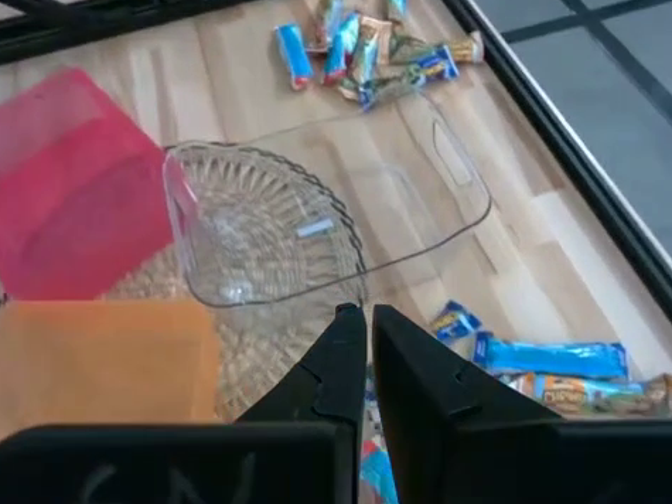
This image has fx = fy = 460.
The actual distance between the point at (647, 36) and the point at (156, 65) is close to 200.7 cm.
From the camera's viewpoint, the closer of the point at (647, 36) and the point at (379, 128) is the point at (379, 128).
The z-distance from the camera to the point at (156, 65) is 62.3 cm.
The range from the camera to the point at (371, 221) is 49.4 cm.
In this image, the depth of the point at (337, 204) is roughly 50.1 cm.
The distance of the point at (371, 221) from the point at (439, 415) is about 43.4 cm.
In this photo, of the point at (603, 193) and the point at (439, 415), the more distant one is the point at (603, 193).
